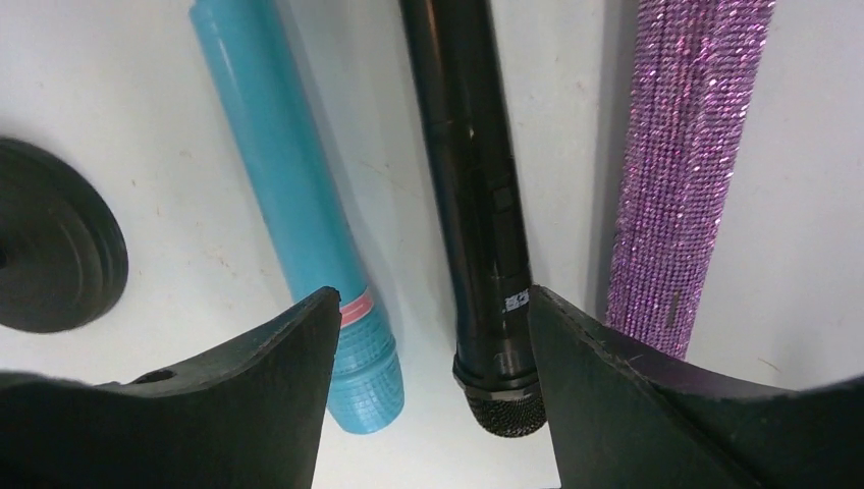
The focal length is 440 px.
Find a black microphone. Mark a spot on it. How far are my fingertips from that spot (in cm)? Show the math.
Where the fingertips would meet: pixel (434, 296), depth ≈ 14.9 cm
Black microphone: pixel (448, 24), depth ≈ 15.4 cm
Ahead = object depth − fingertip depth = 15.4 − 14.9 = 0.5 cm
Right of the fingertips ≈ 0.5 cm
Down from the fingertips ≈ -9.5 cm
Straight-line distance = √(ahead² + right² + down²) = √(0.5² + 0.5² + (-9.5)²) = 9.5 cm
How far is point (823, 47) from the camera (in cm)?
17.0
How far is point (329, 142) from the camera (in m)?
0.204
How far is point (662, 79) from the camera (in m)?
0.154
